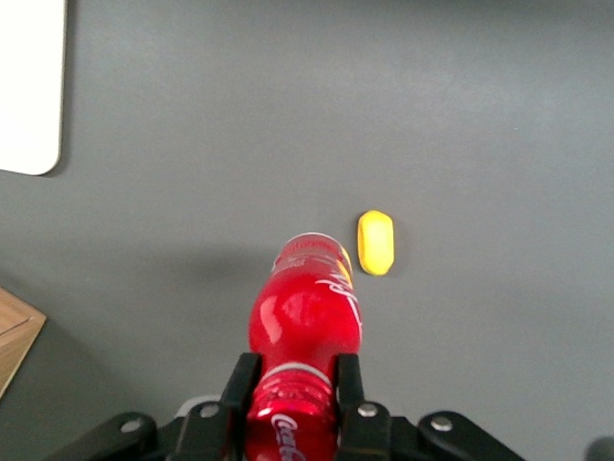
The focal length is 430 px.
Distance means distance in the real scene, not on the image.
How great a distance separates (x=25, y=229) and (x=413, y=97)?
0.547 metres

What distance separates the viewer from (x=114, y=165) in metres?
0.566

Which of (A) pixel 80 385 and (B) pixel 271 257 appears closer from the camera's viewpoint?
(B) pixel 271 257

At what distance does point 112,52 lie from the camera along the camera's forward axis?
0.538 m

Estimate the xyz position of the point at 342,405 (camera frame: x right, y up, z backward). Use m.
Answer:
(0.010, -0.047, -0.114)

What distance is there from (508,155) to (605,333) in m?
0.287

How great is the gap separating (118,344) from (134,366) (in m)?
0.039

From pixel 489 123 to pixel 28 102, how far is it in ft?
1.935

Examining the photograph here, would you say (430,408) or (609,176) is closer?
(609,176)

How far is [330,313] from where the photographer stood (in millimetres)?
171

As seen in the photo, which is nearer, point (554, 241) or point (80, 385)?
point (554, 241)

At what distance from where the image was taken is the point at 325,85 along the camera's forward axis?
53.0 centimetres

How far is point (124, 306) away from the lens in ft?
1.981

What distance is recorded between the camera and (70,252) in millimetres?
593

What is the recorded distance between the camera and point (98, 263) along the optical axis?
594mm

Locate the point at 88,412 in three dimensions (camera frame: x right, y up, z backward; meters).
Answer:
(-0.326, -0.273, -0.641)

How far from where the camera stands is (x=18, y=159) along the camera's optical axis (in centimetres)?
57.0

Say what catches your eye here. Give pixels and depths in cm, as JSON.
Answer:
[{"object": "coke bottle", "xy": [304, 320], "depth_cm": 16.4}, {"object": "tray", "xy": [11, 71], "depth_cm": 54.9}]
